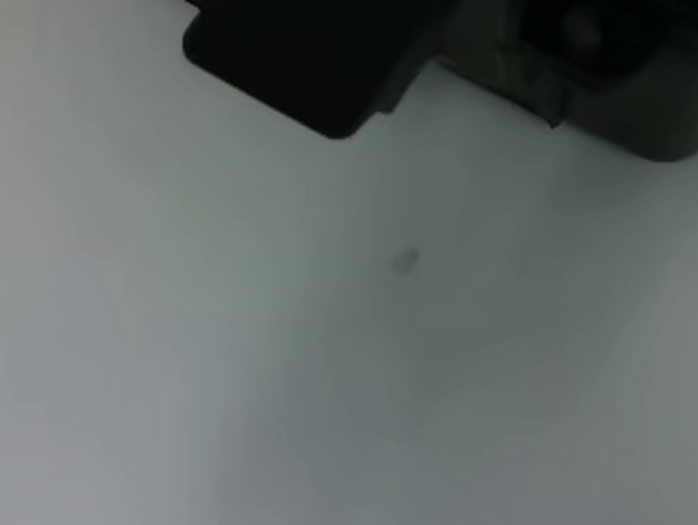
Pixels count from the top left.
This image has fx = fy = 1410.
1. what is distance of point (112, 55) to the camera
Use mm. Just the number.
291
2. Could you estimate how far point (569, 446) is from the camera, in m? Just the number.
0.285
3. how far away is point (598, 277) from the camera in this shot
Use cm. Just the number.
28.7
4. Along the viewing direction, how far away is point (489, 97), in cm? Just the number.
28.9
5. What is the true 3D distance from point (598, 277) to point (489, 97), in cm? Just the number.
4.2
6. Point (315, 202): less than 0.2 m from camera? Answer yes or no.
No
